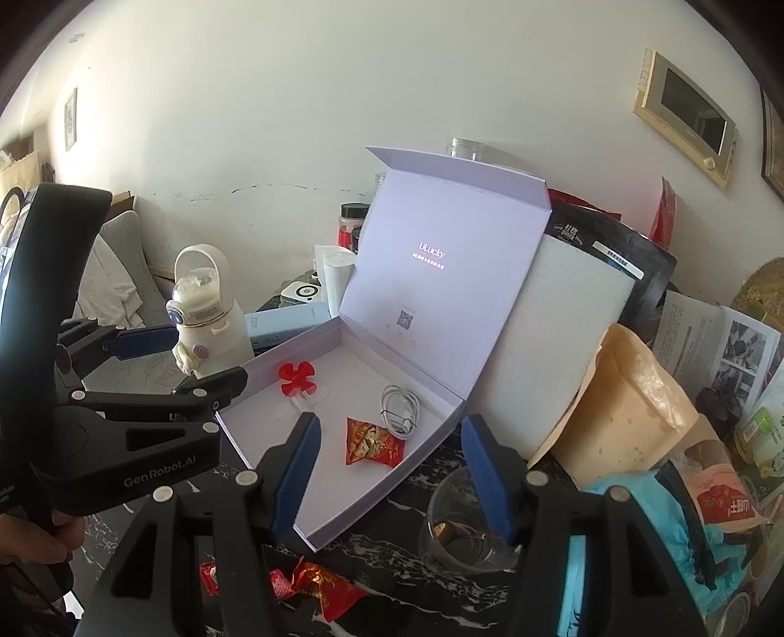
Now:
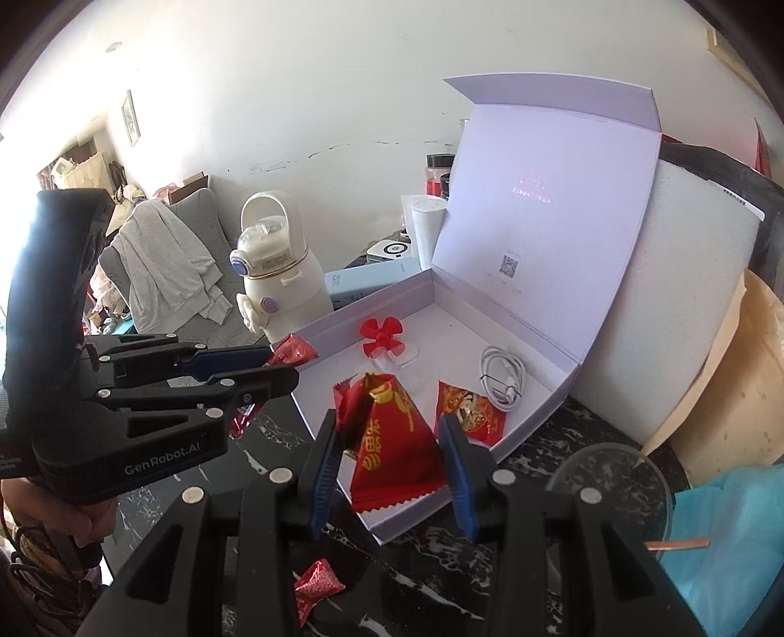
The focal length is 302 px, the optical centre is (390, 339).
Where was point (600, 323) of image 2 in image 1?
[480, 368]
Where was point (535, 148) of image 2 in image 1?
[436, 219]
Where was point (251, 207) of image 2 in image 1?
[184, 257]
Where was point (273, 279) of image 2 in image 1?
[204, 328]
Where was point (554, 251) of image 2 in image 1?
[443, 309]
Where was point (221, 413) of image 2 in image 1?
on the gripper
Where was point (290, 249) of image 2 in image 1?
[220, 302]
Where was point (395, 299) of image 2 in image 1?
[308, 344]
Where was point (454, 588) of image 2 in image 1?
[382, 581]
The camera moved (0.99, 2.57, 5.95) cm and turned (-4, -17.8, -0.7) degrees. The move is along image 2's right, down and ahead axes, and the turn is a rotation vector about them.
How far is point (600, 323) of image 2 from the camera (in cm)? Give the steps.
In image 1: (480, 368)
Lens distortion: too large to triangulate
Estimated depth ≈ 21.1 cm
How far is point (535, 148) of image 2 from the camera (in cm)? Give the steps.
In image 1: (436, 219)
Lens distortion: too large to triangulate
Estimated depth ≈ 22.6 cm
